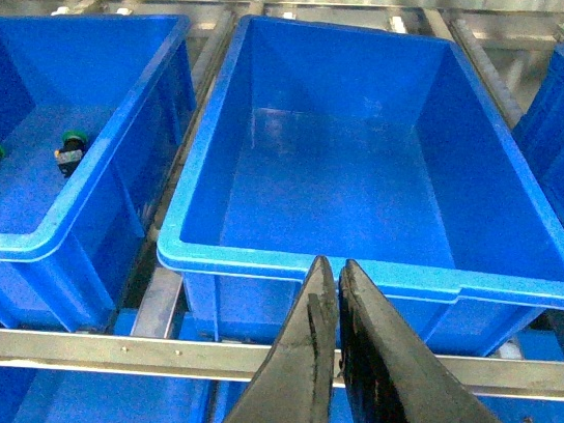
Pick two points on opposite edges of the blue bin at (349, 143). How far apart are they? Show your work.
Physical size ≈ 34.9 cm
Edges: (182, 175), (544, 196)
Apparent size = √((544 − 182)² + (196 − 175)²) = 363 px
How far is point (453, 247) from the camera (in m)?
0.540
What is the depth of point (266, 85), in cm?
73.5
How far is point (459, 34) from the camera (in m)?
0.919
